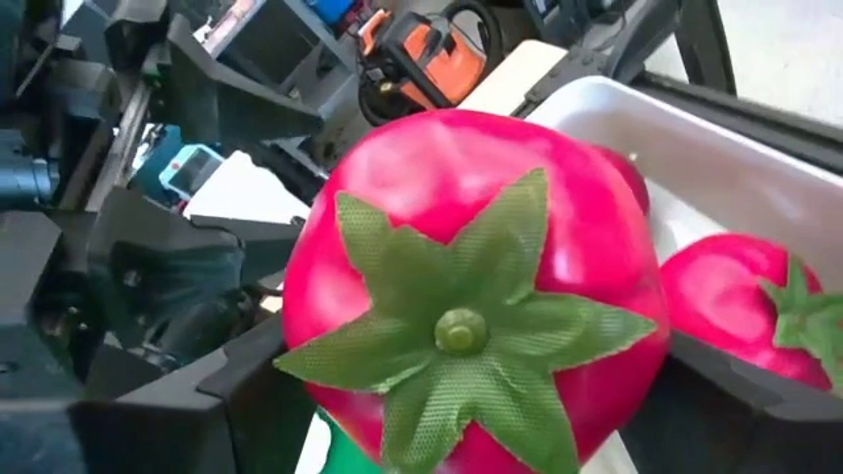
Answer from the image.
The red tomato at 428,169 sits 5.1 cm from the gripper's fingertips.
